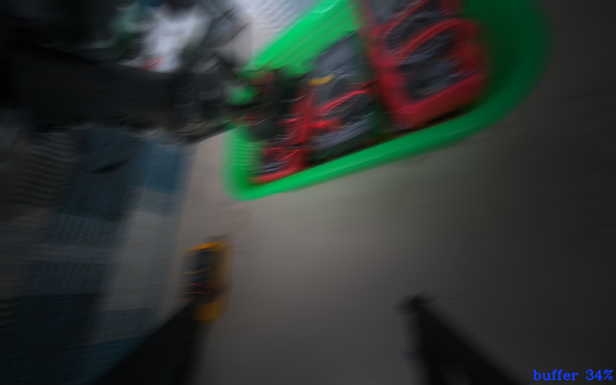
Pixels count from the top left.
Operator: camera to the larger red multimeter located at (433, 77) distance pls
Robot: Approximately 0.195 m.
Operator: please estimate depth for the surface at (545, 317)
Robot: Approximately 0.185 m.
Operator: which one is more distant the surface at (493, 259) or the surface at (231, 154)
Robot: The surface at (231, 154).
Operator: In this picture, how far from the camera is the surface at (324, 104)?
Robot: Approximately 0.273 m.
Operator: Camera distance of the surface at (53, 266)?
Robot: Approximately 0.505 m.
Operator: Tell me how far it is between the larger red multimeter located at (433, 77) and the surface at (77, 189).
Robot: Approximately 0.792 m.
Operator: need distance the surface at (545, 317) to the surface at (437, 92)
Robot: Approximately 0.203 m.
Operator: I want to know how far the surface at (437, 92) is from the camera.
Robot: Approximately 0.192 m.
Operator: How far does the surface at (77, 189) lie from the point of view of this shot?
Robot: Approximately 0.554 m.
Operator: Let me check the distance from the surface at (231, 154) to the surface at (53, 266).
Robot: Approximately 0.529 m.
